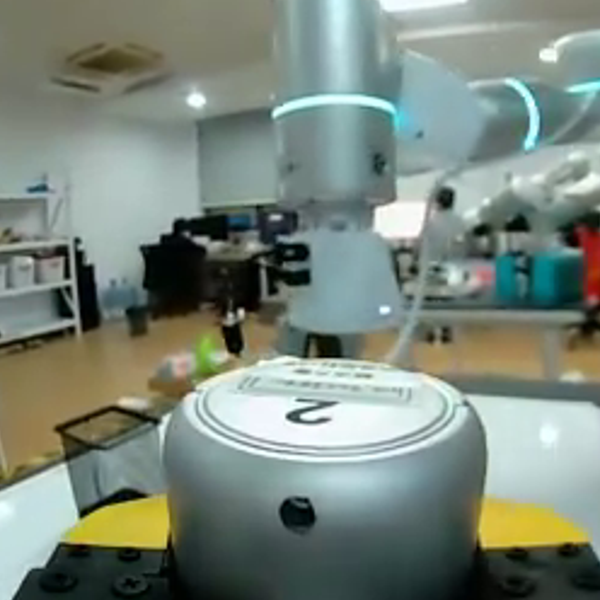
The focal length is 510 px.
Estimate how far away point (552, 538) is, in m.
0.078
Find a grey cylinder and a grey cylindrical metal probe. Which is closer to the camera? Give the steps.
Grey cylinder: pixel (335, 56), depth ≈ 35.9 cm
Grey cylindrical metal probe: pixel (325, 480), depth ≈ 6.3 cm
Depths: 6.3 < 35.9
Answer: grey cylindrical metal probe
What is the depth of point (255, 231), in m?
5.872
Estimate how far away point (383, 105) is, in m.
0.376
